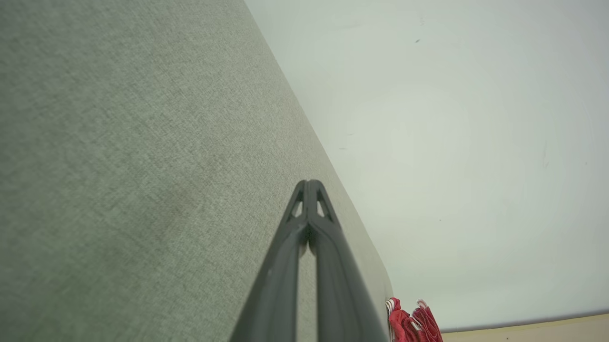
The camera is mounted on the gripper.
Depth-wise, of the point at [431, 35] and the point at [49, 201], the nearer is the point at [49, 201].
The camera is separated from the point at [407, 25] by 43.4 cm.
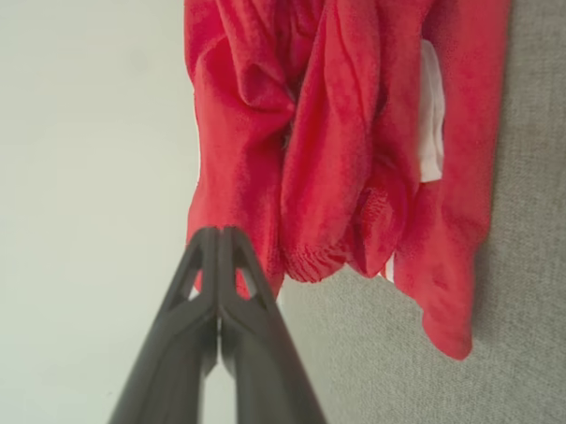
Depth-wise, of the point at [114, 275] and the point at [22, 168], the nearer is the point at [22, 168].
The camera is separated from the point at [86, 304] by 60.7 cm.
